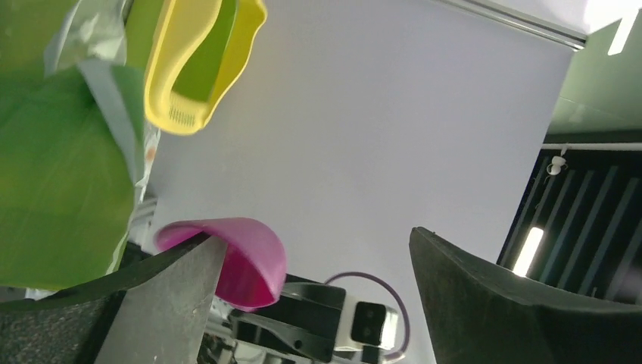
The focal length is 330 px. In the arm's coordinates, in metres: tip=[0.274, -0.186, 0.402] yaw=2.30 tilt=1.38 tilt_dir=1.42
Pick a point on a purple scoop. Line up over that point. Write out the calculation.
Purple scoop: pixel (253, 259)
Going straight down, the gripper lands at: (49, 147)
Offset right in the image ≈ -0.019 m (measured in the arm's xy plane; from this camera angle, the point appears right of the landing spot)
Offset up in the image ≈ 0.012 m (measured in the arm's xy plane; from this camera angle, the point appears below the landing spot)
Image right, in the arm's axes = (cos(yaw), sin(yaw)) = (cos(2.30), sin(2.30)) = (-0.666, 0.746)
Image up, in the arm's axes = (-sin(yaw), cos(yaw)) = (-0.746, -0.666)
Move = offset right × image right + offset up × image up = -0.019 × (-0.666, 0.746) + 0.012 × (-0.746, -0.666) = (0.004, -0.022) m
New position = tip + move = (0.274, -0.186) + (0.004, -0.022) = (0.278, -0.208) m
Distance to move = √(0.004² + (-0.022)²) = 0.022 m
Already lined up (within 0.02 m)? 0.022 ≥ 0.02, so no
